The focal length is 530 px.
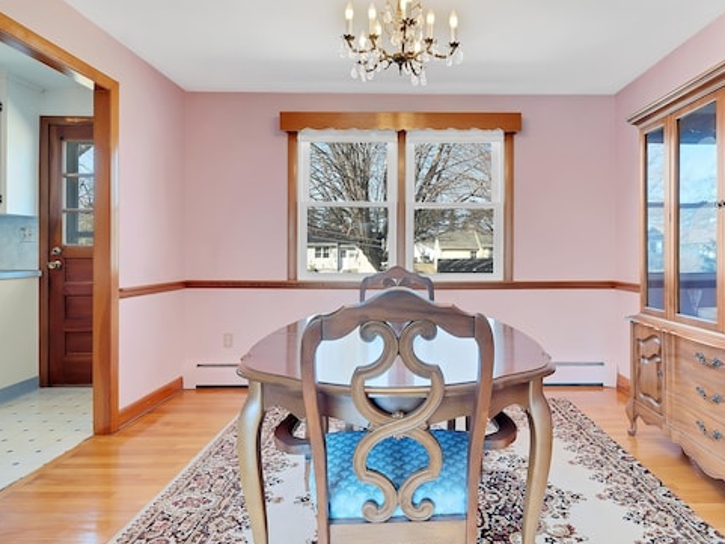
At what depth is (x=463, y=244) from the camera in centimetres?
428

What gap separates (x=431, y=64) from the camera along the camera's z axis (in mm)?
3565

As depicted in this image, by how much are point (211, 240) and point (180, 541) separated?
106 inches

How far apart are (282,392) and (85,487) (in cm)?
161

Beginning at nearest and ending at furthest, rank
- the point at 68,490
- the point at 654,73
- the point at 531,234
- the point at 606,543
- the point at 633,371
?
the point at 606,543
the point at 68,490
the point at 633,371
the point at 654,73
the point at 531,234

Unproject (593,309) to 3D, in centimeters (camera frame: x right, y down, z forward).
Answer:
(188, 31, 413)

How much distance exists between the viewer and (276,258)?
429 centimetres

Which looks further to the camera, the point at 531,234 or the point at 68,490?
the point at 531,234

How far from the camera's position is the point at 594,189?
412cm

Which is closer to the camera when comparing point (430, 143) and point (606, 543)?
point (606, 543)

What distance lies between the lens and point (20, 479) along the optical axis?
2.62 meters

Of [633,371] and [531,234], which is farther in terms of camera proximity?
[531,234]

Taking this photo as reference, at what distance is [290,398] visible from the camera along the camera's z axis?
1.45 meters

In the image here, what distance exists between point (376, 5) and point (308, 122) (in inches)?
60.0

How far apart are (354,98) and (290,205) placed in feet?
3.26

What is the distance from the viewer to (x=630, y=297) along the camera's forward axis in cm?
377

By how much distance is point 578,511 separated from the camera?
2.09 meters

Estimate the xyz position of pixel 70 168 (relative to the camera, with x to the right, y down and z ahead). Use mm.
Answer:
(-2367, -848, 4474)

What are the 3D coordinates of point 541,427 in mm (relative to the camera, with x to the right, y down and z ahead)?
(517, 446, 1475)

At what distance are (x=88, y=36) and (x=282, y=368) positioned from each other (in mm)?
2598

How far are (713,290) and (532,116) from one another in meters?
2.29

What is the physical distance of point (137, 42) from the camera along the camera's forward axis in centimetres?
339

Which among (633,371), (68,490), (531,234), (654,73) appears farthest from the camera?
(531,234)
